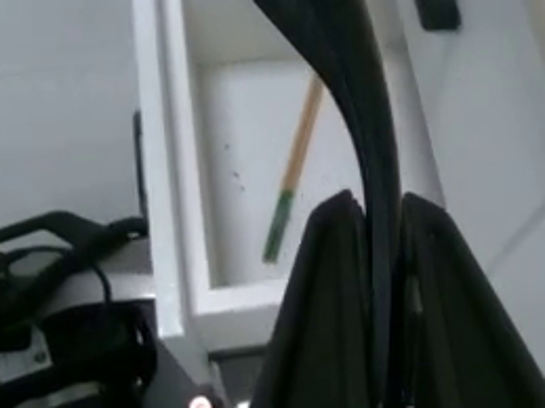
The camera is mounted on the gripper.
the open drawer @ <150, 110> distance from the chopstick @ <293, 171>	19.4 cm
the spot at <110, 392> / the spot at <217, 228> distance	25.8 cm
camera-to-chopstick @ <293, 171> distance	68.1 cm
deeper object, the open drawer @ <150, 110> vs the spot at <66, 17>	The spot at <66, 17>
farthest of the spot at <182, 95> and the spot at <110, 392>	The spot at <110, 392>
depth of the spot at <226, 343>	59.6 cm
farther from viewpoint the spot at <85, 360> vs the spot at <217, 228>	The spot at <85, 360>
